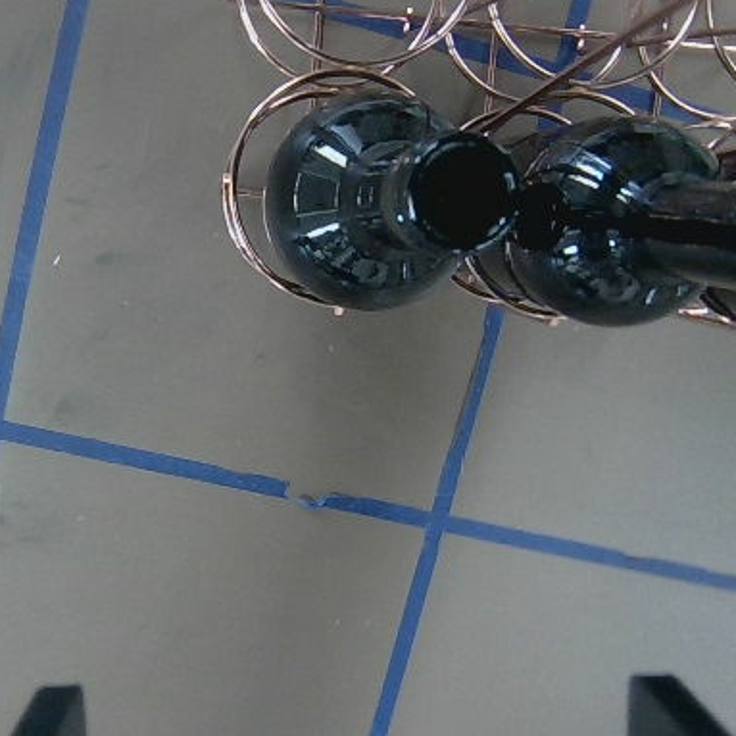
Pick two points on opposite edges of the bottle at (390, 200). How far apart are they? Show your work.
True size ~ 6.9 cm
Endpoints: (328, 106), (443, 279)
Apparent size = sqrt((443 - 328)**2 + (279 - 106)**2) = 208 px
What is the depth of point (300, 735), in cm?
49.4
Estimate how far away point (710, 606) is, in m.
0.503
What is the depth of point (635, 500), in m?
0.487
